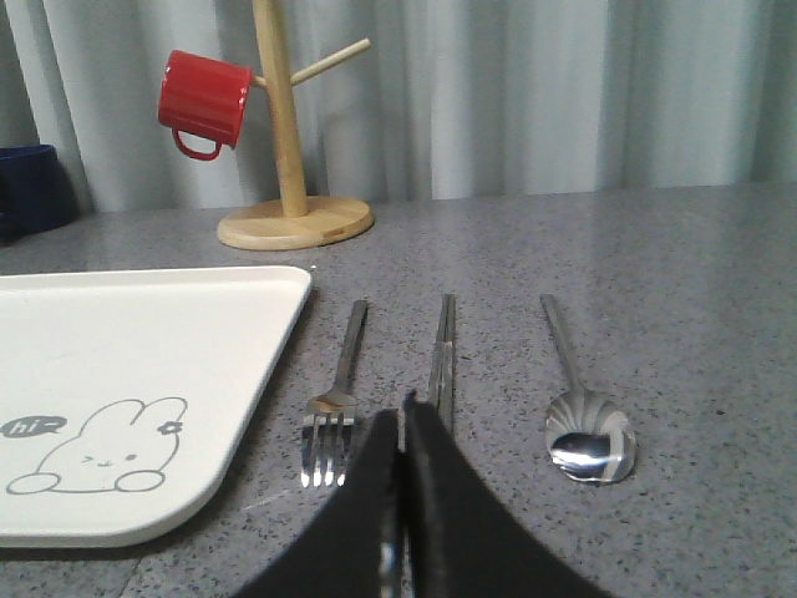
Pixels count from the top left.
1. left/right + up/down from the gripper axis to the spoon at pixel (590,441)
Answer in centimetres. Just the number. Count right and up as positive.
[+7.9, -8.2]
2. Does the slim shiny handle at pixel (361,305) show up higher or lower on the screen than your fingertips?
Higher
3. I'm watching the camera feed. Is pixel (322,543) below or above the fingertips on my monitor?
Below
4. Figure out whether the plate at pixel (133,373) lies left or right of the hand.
left
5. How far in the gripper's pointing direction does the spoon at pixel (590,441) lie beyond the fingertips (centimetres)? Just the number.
12.3
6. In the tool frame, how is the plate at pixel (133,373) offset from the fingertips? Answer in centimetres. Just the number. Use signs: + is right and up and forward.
[-15.2, -9.8, +21.0]
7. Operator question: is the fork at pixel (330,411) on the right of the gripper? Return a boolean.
False
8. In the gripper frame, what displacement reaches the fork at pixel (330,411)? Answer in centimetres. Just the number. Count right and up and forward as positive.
[-3.3, -8.1, +14.3]
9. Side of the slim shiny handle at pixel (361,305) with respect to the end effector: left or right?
left
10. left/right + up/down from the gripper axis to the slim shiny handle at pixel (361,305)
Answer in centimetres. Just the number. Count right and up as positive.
[-2.8, -8.9]
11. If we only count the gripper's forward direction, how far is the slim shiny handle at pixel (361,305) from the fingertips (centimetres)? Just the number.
28.7
